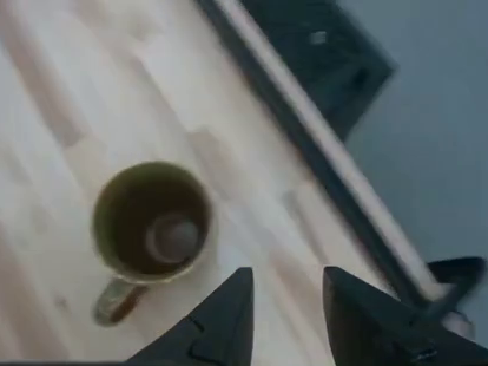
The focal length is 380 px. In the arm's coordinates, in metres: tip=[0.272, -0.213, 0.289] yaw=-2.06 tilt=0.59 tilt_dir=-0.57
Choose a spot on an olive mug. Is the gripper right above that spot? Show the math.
Olive mug: at (153, 230)
Where the gripper would land: (245, 297)
Error right in the image ~ -0.100 m
Error up in the image ~ 0.069 m
Image right, in the arm's axes = (cos(yaw), sin(yaw)) = (cos(-2.06), sin(-2.06)) = (-0.470, -0.883)
Image up, in the arm's axes = (-sin(yaw), cos(yaw)) = (0.883, -0.470)
Move = error right * image right + error up * image up = -0.100 * (-0.470, -0.883) + 0.069 * (0.883, -0.470) = (0.108, 0.056) m
New position = tip + move = (0.272, -0.213) + (0.108, 0.056) = (0.380, -0.157) m
Distance to move = sqrt(0.108**2 + 0.056**2) = 0.122 m
Lined up (within 0.02 m)? 0.122 >= 0.02, so no
